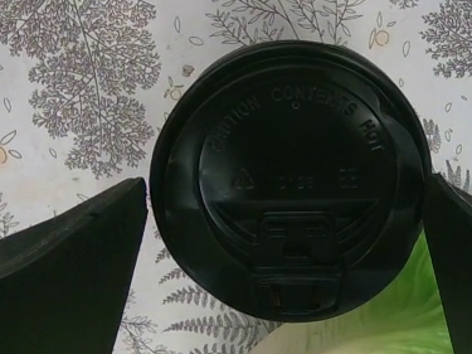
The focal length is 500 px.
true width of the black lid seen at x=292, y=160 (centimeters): 8.1
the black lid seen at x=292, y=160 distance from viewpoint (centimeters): 14.6
